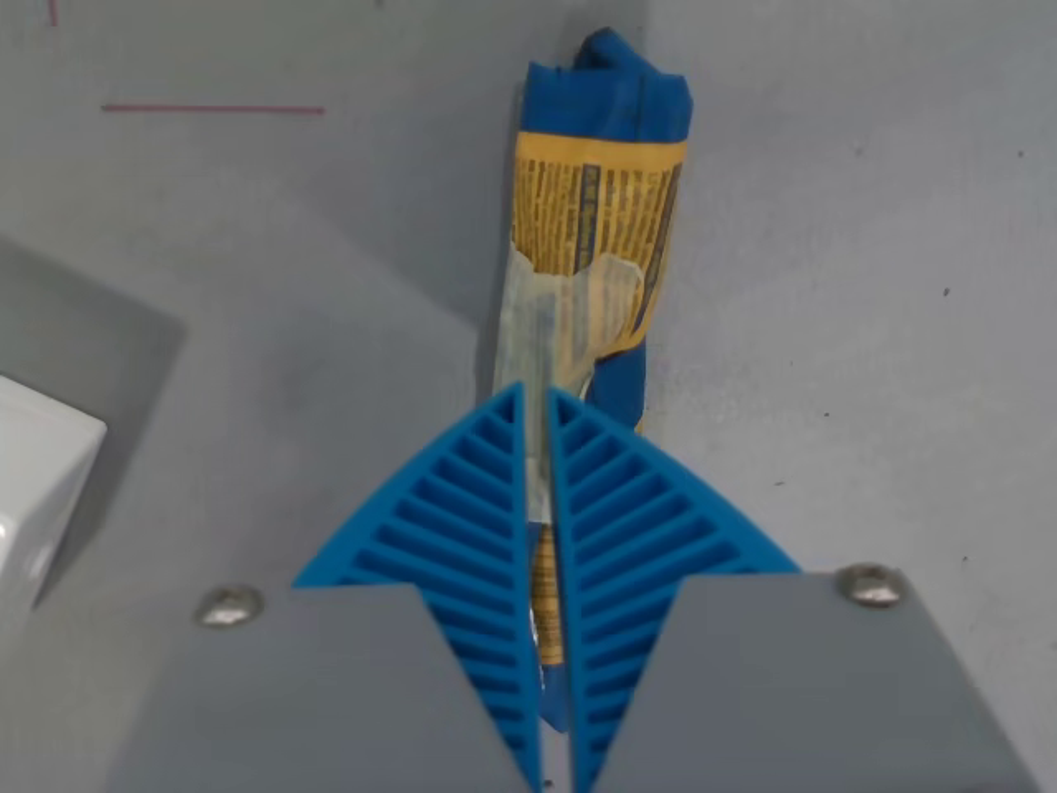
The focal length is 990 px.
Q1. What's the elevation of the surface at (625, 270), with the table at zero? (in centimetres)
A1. roughly 3.1 cm

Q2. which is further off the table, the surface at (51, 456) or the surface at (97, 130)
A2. the surface at (51, 456)

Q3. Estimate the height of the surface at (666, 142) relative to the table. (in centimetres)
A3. roughly 3.5 cm

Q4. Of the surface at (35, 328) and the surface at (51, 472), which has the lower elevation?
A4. the surface at (35, 328)

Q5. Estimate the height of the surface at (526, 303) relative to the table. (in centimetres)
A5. roughly 2.9 cm

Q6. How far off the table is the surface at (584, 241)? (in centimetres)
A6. roughly 3.4 cm

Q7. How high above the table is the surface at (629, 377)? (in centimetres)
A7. roughly 1.9 cm

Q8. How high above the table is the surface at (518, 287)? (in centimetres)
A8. roughly 2.6 cm

